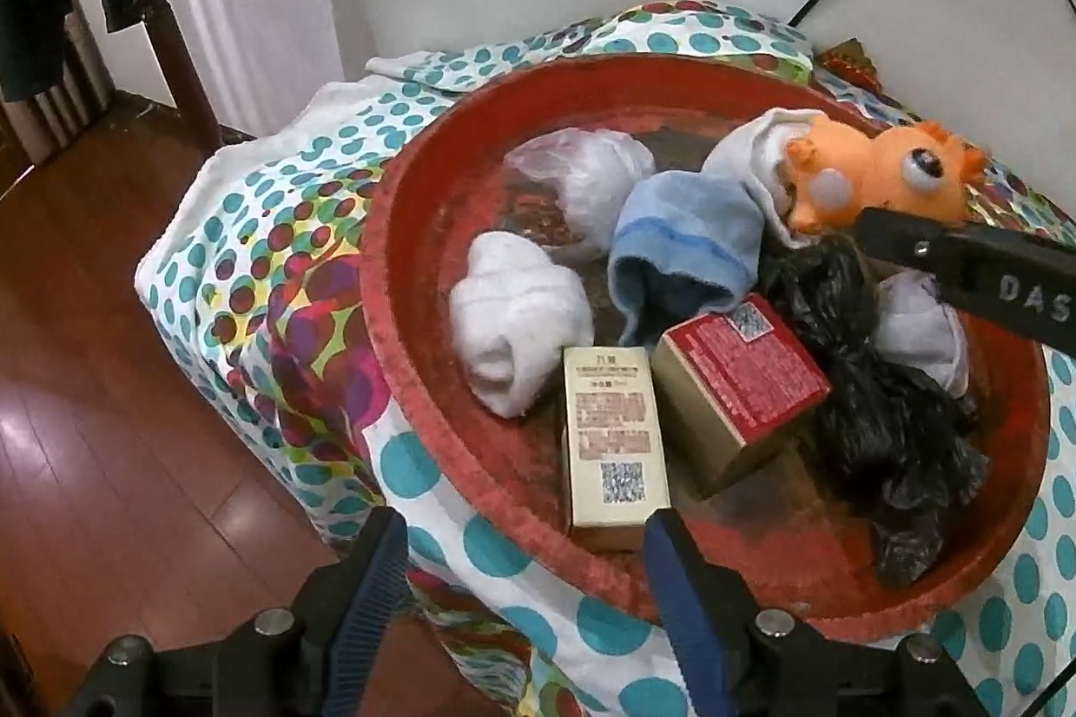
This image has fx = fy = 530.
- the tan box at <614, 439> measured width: 3.0 centimeters
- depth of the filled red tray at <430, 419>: 15.1 centimeters
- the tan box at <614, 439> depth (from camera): 15.7 centimeters
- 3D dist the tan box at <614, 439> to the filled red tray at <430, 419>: 5.5 centimeters
